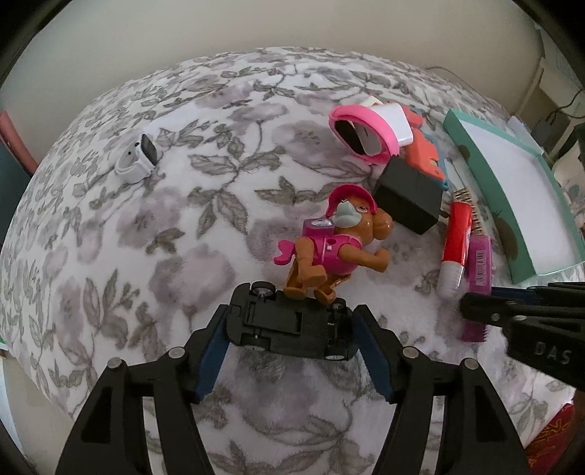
The depth at the spot at pixel 121,298 is 13.5 centimeters.
Of the spot at pixel 317,255 and the spot at pixel 113,143, the one nearer the lens is the spot at pixel 317,255.
The estimated distance from the spot at pixel 305,436 to the spot at pixel 166,341 is 10.8 centimeters.
In the depth comparison of the spot at pixel 378,167 and the spot at pixel 166,341, the closer one is the spot at pixel 166,341.
The estimated depth of the spot at pixel 317,58 from the camera is 30.5 centimeters.
